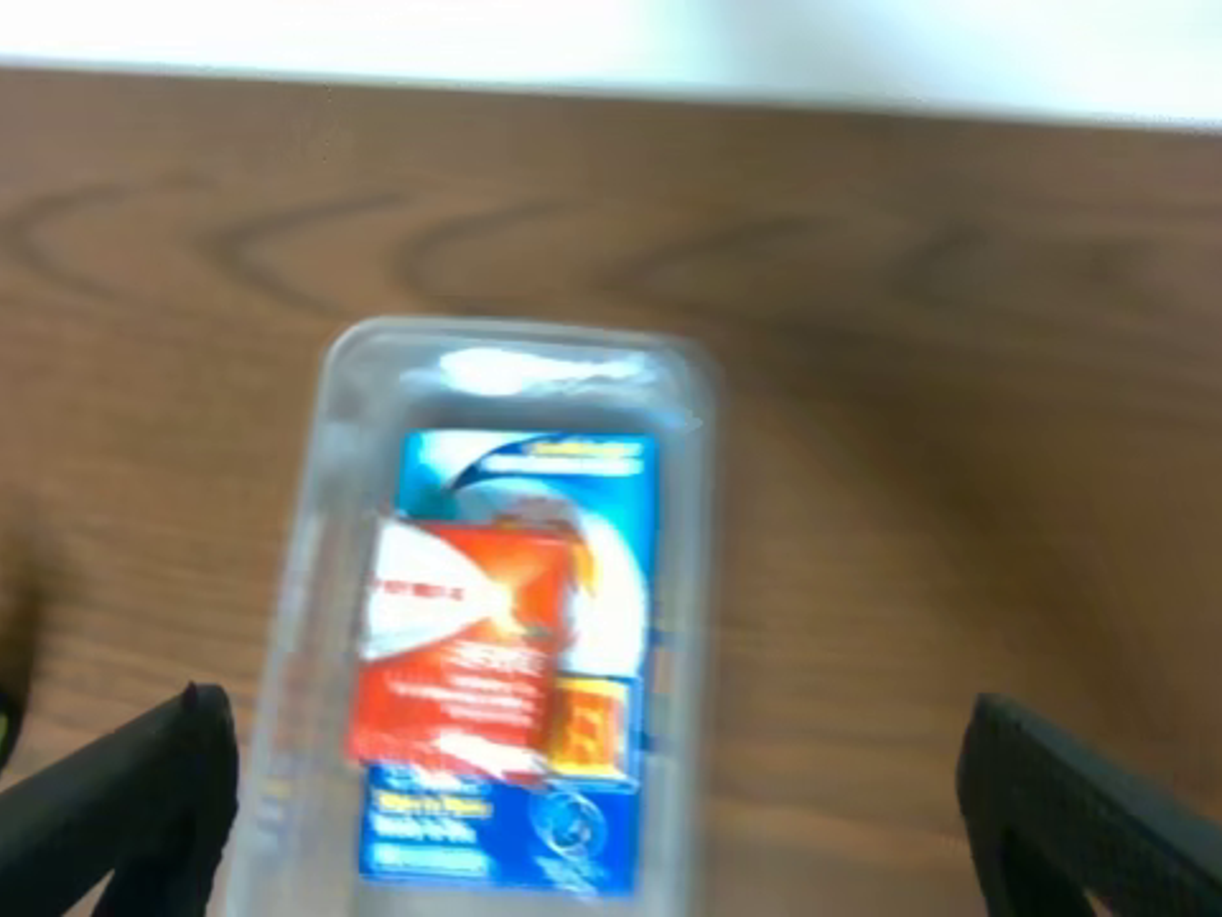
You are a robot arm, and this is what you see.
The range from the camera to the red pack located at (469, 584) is 29 cm.
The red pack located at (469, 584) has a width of 7 cm.
